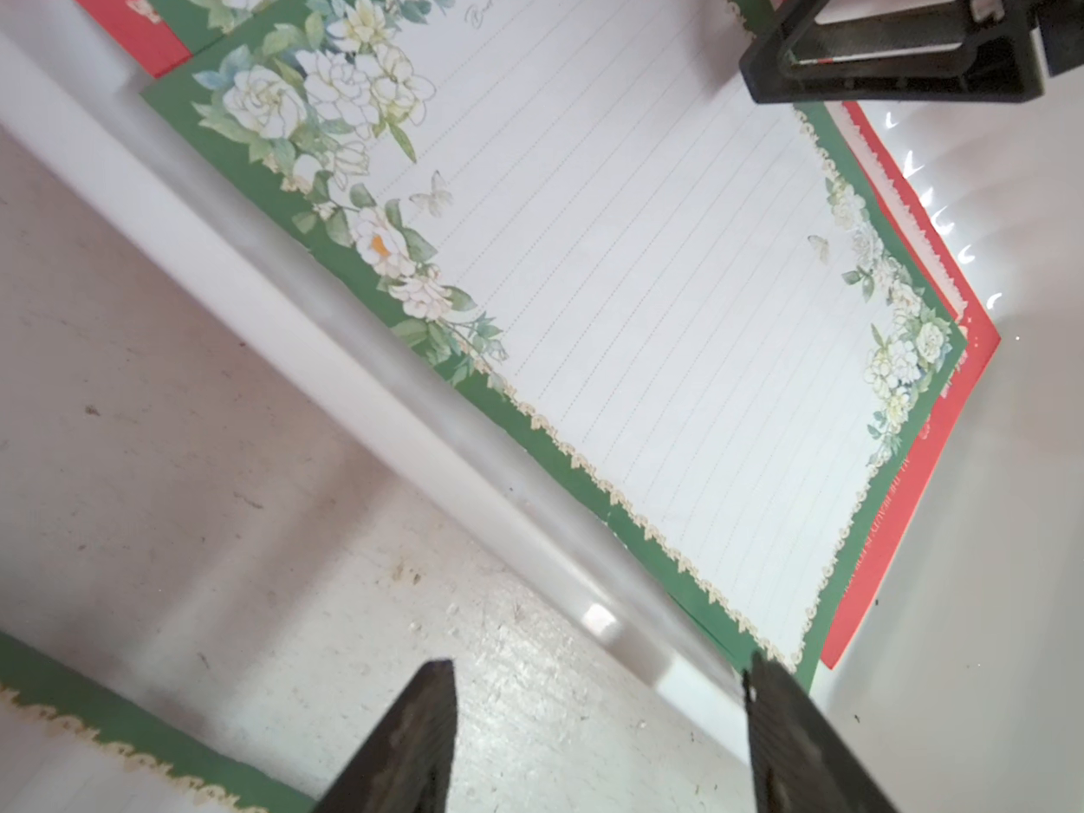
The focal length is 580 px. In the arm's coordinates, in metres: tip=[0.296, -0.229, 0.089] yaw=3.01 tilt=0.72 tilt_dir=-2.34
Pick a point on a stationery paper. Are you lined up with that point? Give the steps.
Stationery paper: at (620, 244)
Going straight down, the gripper lands at: (472, 586)
Error right in the image ≈ 0.047 m
Error up in the image ≈ 0.097 m
Image right, in the arm's axes = (cos(yaw), sin(yaw)) = (cos(3.01), sin(3.01)) = (-0.991, 0.131)
Image up, in the arm's axes = (-sin(yaw), cos(yaw)) = (-0.131, -0.991)
Move = error right × image right + error up × image up = 0.047 × (-0.991, 0.131) + 0.097 × (-0.131, -0.991) = (-0.059, -0.090) m
Goal = tip + move = (0.296, -0.229) + (-0.059, -0.090) = (0.237, -0.319) m
Length of the move = √((-0.059)² + (-0.090)²) = 0.108 m
Lined up (within 0.02 m)? 0.108 ≥ 0.02, so no
